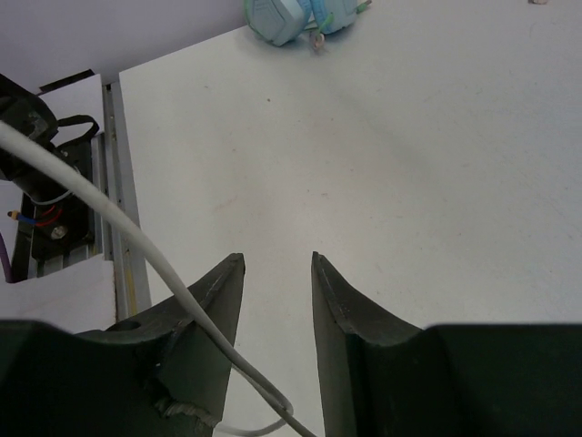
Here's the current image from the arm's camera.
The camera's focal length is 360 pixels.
Q1. Any idea how far pixel (130, 302) is from pixel (431, 198)?
(A) 21in (B) 7in (C) 13in (D) 4in
A1. (C)

Q2. Which object lies further away from the lens, pixel (38, 79) or pixel (130, 302)?
(A) pixel (130, 302) (B) pixel (38, 79)
A2. (B)

Q3. quick q: pixel (431, 198) farther from cam than pixel (294, 20)?
(A) No (B) Yes
A3. (A)

Q4. camera to pixel (156, 146) distance pls
(A) 28in (B) 13in (C) 19in
A4. (C)

Q5. Distance of pixel (449, 199) from the lens?
(A) 14in (B) 4in (C) 8in
A5. (A)

Q6. What is the depth value of pixel (47, 256)?
(A) 26in (B) 16in
A6. (B)

